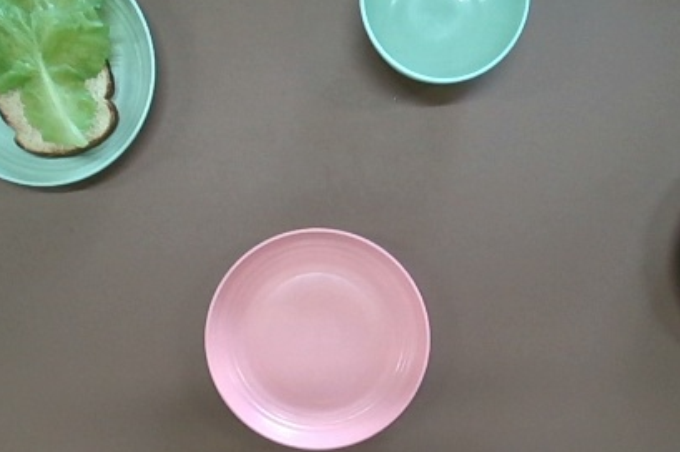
the pink plate at pixel <316, 338> span across - 19.9 centimetres
the pink plate at pixel <316, 338> depth (from camera) - 58.9 centimetres
